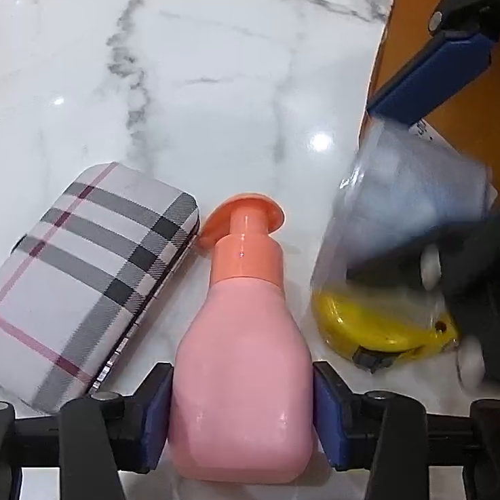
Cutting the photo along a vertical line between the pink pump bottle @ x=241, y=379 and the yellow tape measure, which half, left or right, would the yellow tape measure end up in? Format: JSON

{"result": "right"}

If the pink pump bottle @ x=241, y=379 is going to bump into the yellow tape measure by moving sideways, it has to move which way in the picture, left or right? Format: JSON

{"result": "right"}

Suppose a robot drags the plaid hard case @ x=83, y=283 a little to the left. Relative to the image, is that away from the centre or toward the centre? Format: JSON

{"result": "away from the centre"}

